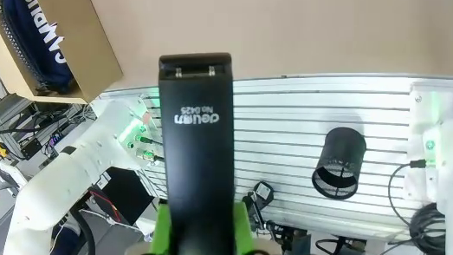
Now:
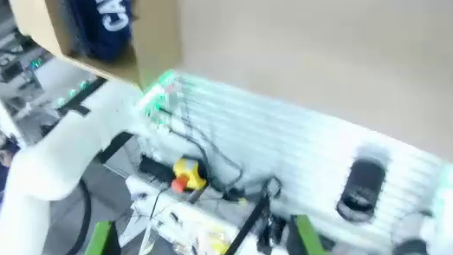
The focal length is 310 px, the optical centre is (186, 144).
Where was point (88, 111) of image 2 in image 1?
[74, 149]
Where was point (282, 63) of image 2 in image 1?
[187, 44]
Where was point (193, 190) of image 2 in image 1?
hidden
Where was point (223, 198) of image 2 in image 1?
hidden
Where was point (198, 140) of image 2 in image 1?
hidden
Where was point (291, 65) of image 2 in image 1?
[194, 42]
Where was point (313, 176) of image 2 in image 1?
[297, 168]
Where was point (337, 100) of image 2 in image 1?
[243, 57]
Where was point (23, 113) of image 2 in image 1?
hidden
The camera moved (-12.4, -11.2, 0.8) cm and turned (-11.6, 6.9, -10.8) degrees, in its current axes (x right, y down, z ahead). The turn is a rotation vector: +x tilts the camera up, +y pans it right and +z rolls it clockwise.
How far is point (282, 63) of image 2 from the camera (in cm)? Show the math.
In image 1: (187, 44)
Lens distortion: too large to triangulate
Estimated depth: about 34.5 cm
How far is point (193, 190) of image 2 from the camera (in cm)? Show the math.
In image 1: hidden, so can't triangulate
Estimated depth: about 89.9 cm
